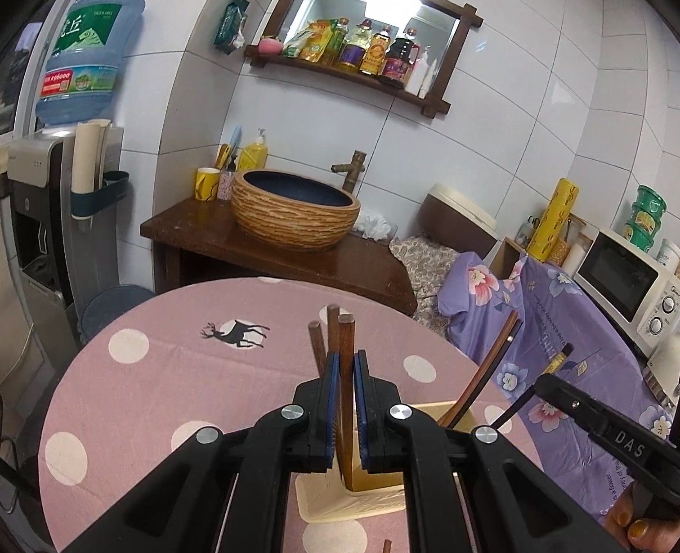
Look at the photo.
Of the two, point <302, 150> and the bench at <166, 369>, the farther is point <302, 150>.
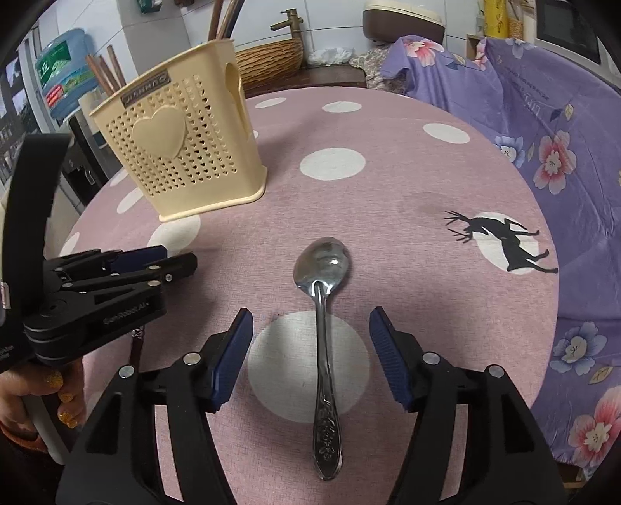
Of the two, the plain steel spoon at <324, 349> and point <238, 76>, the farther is point <238, 76>.
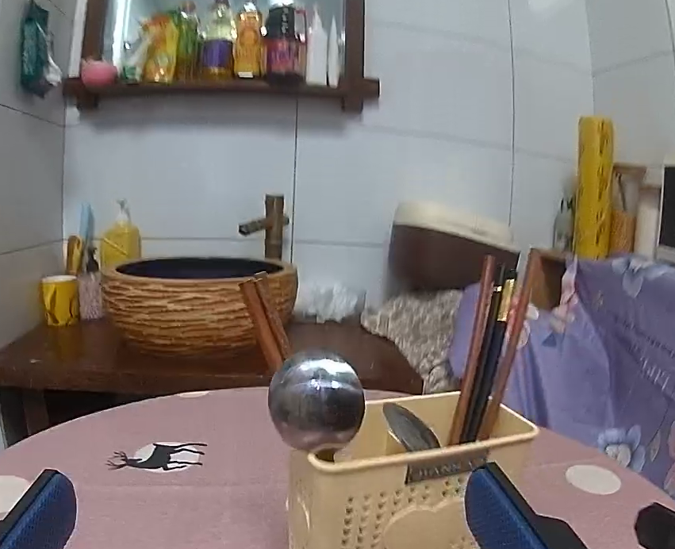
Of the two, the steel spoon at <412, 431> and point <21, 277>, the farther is point <21, 277>.
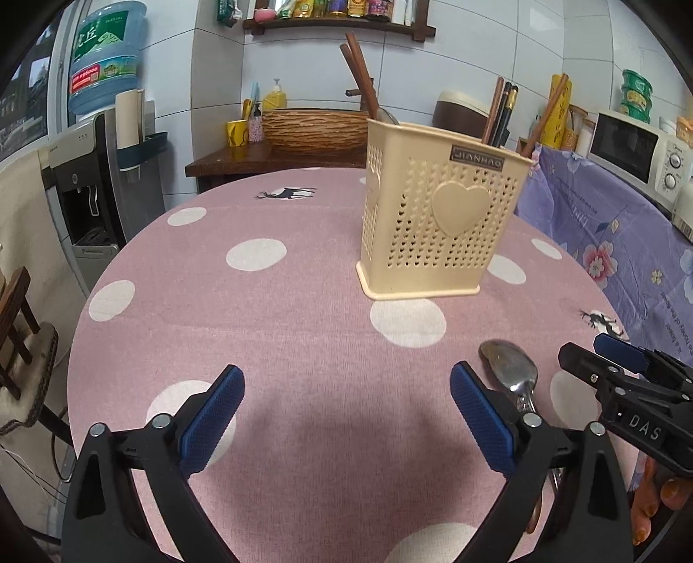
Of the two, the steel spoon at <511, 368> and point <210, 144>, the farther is point <210, 144>.
